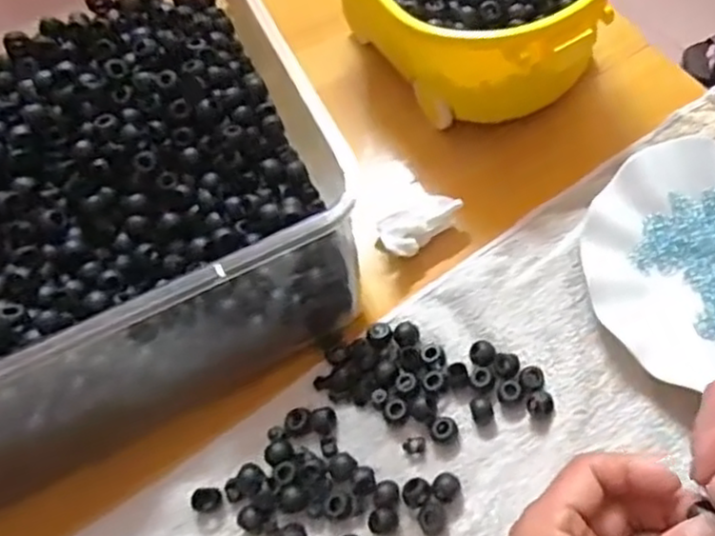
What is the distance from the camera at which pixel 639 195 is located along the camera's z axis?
0.44 meters

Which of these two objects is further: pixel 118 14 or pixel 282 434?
pixel 118 14

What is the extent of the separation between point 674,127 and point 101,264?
39.0 cm

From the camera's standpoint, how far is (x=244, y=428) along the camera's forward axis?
0.43 m

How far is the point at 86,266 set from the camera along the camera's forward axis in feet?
1.53

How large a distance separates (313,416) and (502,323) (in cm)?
12.2

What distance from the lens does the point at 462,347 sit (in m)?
0.42

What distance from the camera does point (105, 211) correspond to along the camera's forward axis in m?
0.48

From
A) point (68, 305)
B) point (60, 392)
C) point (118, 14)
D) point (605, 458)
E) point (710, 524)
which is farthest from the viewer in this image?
point (118, 14)

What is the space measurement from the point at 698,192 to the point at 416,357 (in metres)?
0.22

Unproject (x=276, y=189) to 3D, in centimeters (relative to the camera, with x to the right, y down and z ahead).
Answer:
(-4.4, -4.8, 45.0)

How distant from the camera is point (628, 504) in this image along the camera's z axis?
0.30m

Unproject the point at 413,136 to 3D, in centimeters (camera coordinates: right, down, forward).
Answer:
(4.6, -10.1, 53.6)

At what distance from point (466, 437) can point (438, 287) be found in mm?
99

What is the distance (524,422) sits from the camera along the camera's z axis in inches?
15.55

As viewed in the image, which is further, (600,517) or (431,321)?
(431,321)

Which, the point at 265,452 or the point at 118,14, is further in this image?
the point at 118,14

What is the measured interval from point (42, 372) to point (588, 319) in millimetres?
294

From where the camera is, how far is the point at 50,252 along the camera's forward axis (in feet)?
1.53

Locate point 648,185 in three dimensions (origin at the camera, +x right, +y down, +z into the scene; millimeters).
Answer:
(196, -56, 440)

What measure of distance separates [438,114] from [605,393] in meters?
0.23

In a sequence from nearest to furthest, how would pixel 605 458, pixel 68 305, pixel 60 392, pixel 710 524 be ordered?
pixel 710 524, pixel 605 458, pixel 60 392, pixel 68 305

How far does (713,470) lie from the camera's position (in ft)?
0.91
